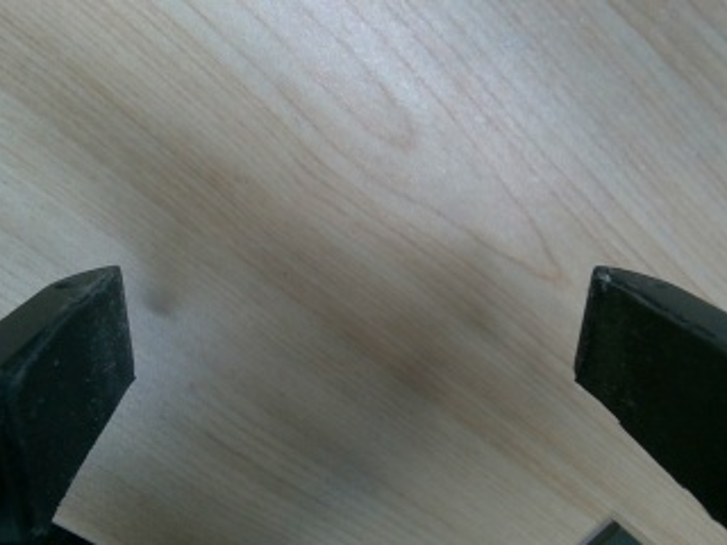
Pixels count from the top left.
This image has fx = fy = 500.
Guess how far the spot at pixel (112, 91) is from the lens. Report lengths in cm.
Estimated at 9.3cm.
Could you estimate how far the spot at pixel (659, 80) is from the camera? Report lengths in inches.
It's roughly 4.4in from the lens.
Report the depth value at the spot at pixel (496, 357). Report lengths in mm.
Somewhere near 119mm.
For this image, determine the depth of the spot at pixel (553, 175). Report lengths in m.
Estimated at 0.111m.
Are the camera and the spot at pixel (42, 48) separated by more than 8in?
Nope
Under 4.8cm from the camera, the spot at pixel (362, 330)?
Nope
